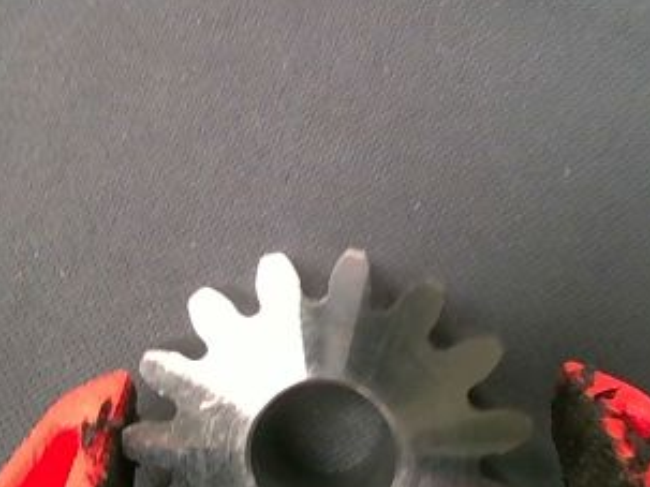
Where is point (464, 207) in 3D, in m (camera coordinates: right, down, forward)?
(0.018, -0.005, 0.109)

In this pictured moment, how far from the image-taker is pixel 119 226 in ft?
0.360

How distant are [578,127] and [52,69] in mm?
71

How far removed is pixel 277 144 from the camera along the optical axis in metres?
0.110

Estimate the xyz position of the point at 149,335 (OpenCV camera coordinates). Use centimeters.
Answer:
(-2.3, 1.2, 10.9)

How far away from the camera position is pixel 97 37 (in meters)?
0.110

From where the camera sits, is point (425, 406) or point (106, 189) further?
point (106, 189)

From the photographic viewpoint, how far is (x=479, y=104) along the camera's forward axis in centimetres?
10.9

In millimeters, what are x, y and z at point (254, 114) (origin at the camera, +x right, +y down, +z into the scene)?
(-10, -17, 110)

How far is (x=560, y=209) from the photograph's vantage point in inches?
4.29

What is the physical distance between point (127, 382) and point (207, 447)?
0.011 metres

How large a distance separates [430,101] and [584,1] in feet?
0.081

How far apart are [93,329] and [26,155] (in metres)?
0.025

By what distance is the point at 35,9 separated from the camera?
110mm

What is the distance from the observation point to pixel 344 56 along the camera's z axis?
0.110 m

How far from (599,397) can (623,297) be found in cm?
2.7

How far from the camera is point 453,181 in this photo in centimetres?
10.9

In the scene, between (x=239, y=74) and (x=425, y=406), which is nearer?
(x=425, y=406)

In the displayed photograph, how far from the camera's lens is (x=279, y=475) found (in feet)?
0.298

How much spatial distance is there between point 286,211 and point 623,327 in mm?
46

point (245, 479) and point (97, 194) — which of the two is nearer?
point (245, 479)
